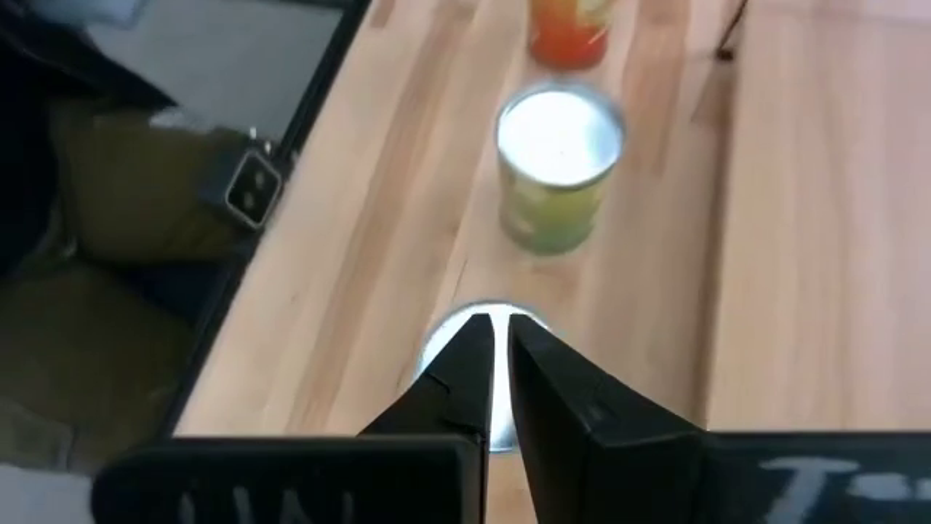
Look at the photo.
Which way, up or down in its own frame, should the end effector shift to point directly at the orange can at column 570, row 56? up
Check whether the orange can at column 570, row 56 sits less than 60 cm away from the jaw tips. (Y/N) Y
